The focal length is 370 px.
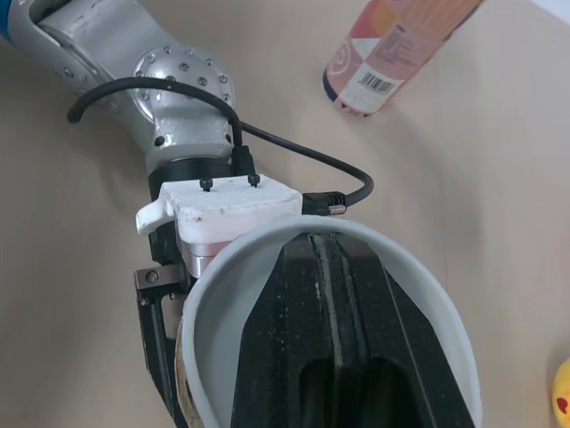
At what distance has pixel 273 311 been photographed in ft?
0.218

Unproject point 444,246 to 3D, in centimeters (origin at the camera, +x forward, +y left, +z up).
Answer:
(30.2, -13.2, -2.7)

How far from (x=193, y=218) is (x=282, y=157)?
15.3 cm

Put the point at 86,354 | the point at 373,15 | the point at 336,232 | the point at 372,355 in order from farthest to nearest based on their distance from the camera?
the point at 373,15 > the point at 86,354 > the point at 336,232 > the point at 372,355

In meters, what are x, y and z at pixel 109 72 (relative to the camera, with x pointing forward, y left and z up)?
(0.194, 0.093, 0.074)

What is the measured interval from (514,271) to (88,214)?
13.39 inches

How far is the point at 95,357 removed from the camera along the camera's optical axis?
0.598 ft

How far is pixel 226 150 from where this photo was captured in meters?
0.205

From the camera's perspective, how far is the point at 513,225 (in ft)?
1.139

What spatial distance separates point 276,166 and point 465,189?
0.627 feet

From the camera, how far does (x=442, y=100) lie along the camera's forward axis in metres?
0.378

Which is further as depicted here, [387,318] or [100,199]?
[100,199]

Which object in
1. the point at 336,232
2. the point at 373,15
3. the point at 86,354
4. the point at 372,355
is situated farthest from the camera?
the point at 373,15

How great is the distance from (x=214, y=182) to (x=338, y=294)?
0.360 ft

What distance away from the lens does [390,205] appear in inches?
11.70

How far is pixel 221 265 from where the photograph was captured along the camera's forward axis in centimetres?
8.7

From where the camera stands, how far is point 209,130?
20.0 cm

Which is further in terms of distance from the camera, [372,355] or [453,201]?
[453,201]

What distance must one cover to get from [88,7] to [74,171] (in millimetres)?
90

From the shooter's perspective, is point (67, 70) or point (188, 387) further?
point (67, 70)

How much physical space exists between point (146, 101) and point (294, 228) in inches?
5.49

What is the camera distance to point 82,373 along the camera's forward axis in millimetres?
178

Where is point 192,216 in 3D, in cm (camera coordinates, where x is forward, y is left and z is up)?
(12.8, 3.2, -0.1)
